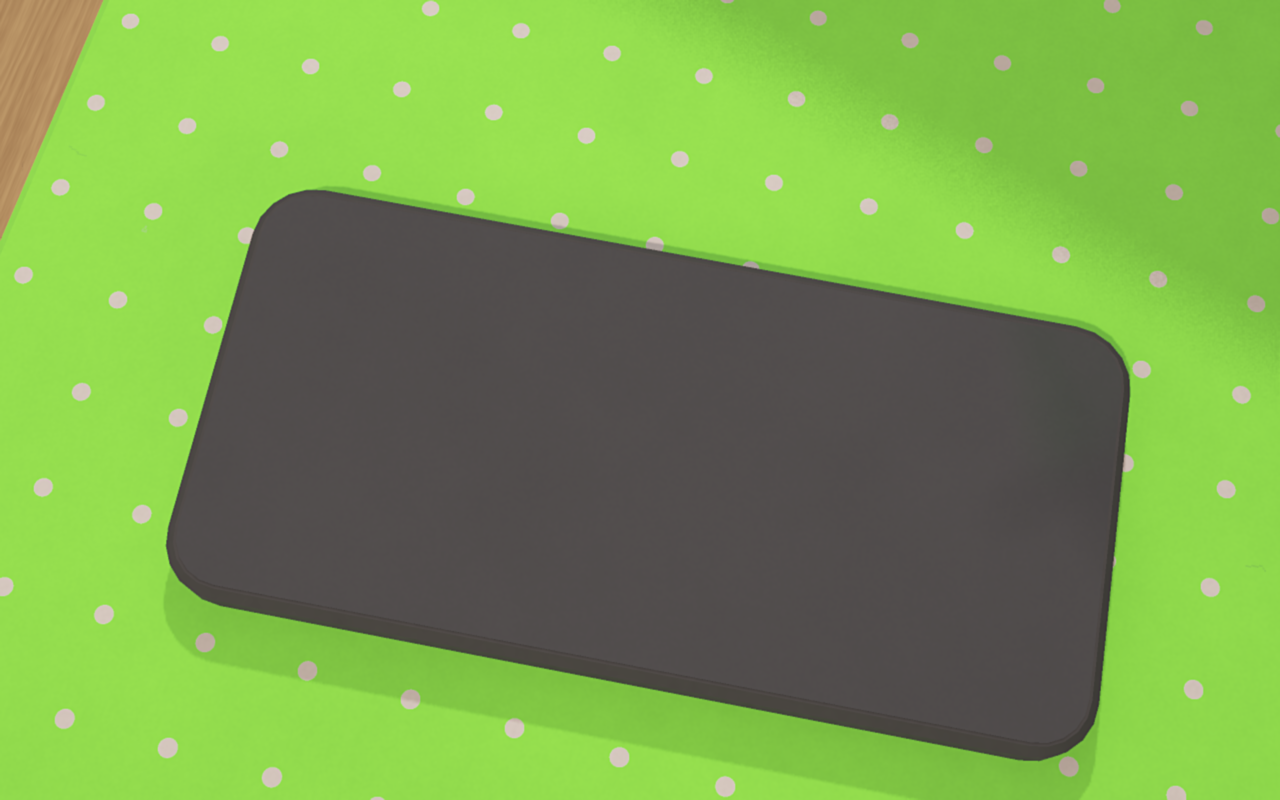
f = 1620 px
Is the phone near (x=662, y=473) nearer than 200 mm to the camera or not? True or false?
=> False.
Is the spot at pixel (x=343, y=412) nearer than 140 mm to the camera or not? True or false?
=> False.
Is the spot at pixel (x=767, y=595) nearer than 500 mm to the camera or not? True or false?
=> True.
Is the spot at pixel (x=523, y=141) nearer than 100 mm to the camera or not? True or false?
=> False.
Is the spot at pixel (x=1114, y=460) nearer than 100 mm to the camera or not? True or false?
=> False.
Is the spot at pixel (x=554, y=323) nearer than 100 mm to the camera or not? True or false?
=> False.
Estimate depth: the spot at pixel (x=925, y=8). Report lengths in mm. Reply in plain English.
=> Looks like 287 mm.
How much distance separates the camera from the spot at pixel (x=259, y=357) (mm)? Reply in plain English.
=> I'd estimate 256 mm.
